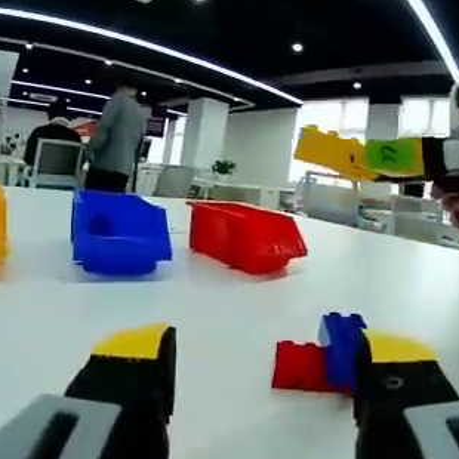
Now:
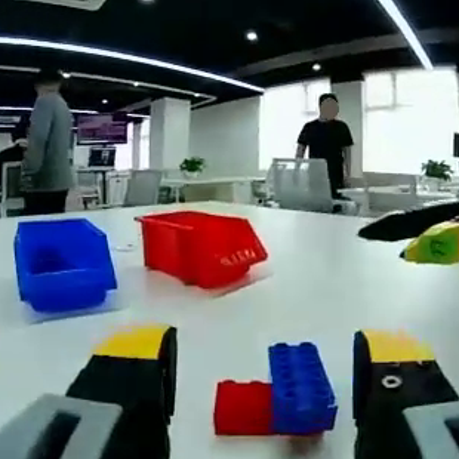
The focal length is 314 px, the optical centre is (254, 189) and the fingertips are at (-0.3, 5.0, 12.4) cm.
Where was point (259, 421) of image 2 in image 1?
[312, 378]
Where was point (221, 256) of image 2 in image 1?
[265, 247]
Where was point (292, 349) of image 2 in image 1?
[343, 319]
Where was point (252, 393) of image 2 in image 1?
[306, 353]
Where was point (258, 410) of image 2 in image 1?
[311, 369]
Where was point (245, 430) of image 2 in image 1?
[299, 384]
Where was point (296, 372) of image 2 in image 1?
[347, 337]
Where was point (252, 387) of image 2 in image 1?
[306, 348]
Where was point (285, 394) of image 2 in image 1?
[339, 355]
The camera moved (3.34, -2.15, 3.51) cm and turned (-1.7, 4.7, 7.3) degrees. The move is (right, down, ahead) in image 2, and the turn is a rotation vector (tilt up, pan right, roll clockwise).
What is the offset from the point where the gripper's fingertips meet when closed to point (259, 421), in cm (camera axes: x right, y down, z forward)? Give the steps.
Same point in image 1: (312, 378)
Lens distortion: too large to triangulate
Depth ≈ 14.5 cm
Right of the camera ≈ 0.3 cm
Down from the camera ≈ 13.4 cm
From the fingertips = (right, down, depth) − fingertips = (0.3, 13.4, 14.5) − (-0.3, 5.0, 12.4) = (0.6, 8.4, 2.1) cm
Would closing now pinch that exact spot? no
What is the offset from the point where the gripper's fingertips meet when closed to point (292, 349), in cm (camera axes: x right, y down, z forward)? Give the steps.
Same point in image 1: (343, 319)
Lens distortion: too large to triangulate
Depth ≈ 17.8 cm
Right of the camera ≈ 2.4 cm
Down from the camera ≈ 10.1 cm
From the fingertips = (right, down, depth) − fingertips = (2.4, 10.1, 17.8) − (-0.3, 5.0, 12.4) = (2.7, 5.1, 5.4) cm
Would closing now pinch that exact spot? no
